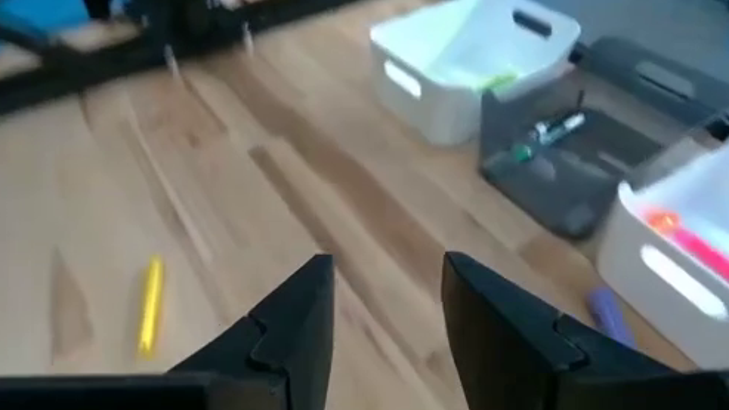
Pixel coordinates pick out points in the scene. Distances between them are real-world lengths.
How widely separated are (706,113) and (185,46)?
587 millimetres

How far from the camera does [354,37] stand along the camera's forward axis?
2.158 ft

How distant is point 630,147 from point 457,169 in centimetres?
17.9

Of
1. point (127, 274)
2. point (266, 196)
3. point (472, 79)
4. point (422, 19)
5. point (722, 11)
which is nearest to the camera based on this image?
point (127, 274)

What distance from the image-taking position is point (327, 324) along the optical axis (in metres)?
0.090

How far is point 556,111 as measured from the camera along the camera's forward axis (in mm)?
519

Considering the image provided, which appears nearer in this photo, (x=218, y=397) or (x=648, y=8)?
(x=218, y=397)

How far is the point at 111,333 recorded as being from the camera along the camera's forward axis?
0.357 meters

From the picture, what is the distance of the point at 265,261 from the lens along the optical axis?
40.2 cm

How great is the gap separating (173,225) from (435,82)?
272mm

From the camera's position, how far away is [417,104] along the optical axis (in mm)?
481

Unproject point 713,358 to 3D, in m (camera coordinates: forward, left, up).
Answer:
(0.322, -0.228, -0.100)

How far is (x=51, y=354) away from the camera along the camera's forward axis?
34.5 cm

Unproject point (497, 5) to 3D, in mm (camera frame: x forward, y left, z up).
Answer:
(572, -159, 240)

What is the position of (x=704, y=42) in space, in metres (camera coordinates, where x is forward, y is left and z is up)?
(2.373, -1.673, 0.802)

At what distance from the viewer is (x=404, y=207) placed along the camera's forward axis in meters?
0.442

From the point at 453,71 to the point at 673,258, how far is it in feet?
1.156

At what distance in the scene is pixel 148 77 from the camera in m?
0.596

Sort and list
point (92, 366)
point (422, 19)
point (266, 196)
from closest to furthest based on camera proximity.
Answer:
1. point (92, 366)
2. point (266, 196)
3. point (422, 19)

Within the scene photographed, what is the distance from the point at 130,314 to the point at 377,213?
220 mm

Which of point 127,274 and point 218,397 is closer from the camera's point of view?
point 218,397

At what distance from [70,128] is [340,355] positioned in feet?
1.366

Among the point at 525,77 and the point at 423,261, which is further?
the point at 525,77
